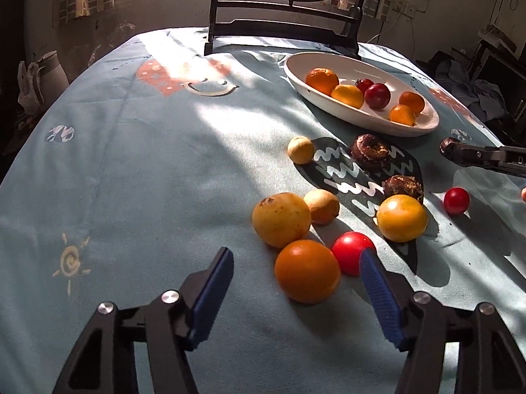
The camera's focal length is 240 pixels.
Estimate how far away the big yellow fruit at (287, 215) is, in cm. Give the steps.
Physical size ≈ 3.7 cm
Endpoints: (255, 231), (308, 206)
Apparent size = √((308 − 255)² + (231 − 206)²) = 59 px
Depth = focal length × physical size / apparent size = 240 × 3.7 / 59 = 15.1 cm
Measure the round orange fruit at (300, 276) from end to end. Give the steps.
Physical size ≈ 3.5 cm
Endpoints: (282, 290), (332, 253)
Apparent size = √((332 − 282)² + (290 − 253)²) = 62 px
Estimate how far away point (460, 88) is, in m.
0.944
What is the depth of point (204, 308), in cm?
7.2
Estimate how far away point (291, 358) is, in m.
0.112
